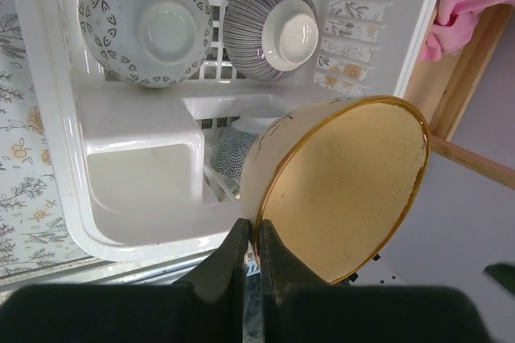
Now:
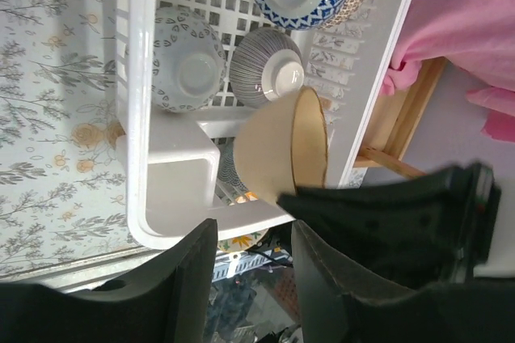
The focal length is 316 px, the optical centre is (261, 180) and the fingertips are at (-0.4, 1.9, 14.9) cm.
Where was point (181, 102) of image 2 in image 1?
[153, 72]
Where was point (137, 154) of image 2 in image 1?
[63, 141]
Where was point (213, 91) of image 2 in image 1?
[195, 57]
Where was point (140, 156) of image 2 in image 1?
[68, 145]
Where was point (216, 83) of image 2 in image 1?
[198, 46]
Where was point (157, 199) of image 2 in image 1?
[125, 195]
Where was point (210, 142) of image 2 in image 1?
[193, 124]
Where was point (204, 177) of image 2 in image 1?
[188, 167]
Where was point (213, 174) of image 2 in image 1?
[198, 163]
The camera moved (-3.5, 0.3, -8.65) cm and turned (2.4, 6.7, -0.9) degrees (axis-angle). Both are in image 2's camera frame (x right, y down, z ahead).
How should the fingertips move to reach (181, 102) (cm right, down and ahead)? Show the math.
In image 1: (153, 72)
Lens distortion: small
With the camera's turn undone = (153, 72) rotated by (-2.4, -6.7, 0.9) degrees = (113, 80)
Shift in x = 113 - 181 = -68 px
Pixels from centre = 113 - 261 = -148 px
Depth = (focal length * move right - pixels from centre * move ahead) / shift = (316 * (-3.5) - (-148) * (-8.65)) / (-68) = (-1106 - 1280.2) / (-68) = -2386.2 / (-68) = 35.1 cm
Right of the camera = (x - centre x) * depth / focal length = (181 - 261) * 35.1 / 316 = -8.9 cm
Down from the camera = (y - centre y) * depth / focal length = (102 - 180) * 35.1 / 316 = -8.7 cm
Offset = (right, down, depth) - fingertips = (-8.9, -8.7, 35.1) - (-0.4, 1.9, 14.9) = (-8.5, -10.6, 20.2) cm
Between the fingers? no
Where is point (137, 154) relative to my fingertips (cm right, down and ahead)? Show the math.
In image 1: (63, 141)
Lens distortion: small
With the camera's turn undone = (63, 141) rotated by (-2.4, -6.7, 0.9) degrees = (9, 148)
Shift in x = 9 - 137 = -128 px
Pixels from centre = 9 - 261 = -252 px
Depth = (focal length * move right - pixels from centre * move ahead) / shift = (316 * (-3.5) - (-252) * (-8.65)) / (-128) = (-1106 - 2179.8) / (-128) = -3285.8 / (-128) = 25.7 cm
Right of the camera = (x - centre x) * depth / focal length = (137 - 261) * 25.7 / 316 = -10.1 cm
Down from the camera = (y - centre y) * depth / focal length = (154 - 180) * 25.7 / 316 = -2.1 cm
Offset = (right, down, depth) - fingertips = (-10.1, -2.1, 25.7) - (-0.4, 1.9, 14.9) = (-9.7, -4.0, 10.8) cm
Between the fingers? no
